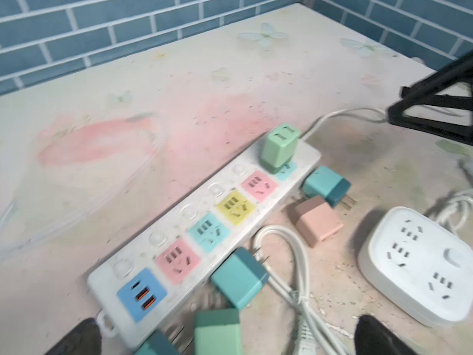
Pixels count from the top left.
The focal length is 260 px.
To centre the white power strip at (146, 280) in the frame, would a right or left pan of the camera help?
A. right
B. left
B
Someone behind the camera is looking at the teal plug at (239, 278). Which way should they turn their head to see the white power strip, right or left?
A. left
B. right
A
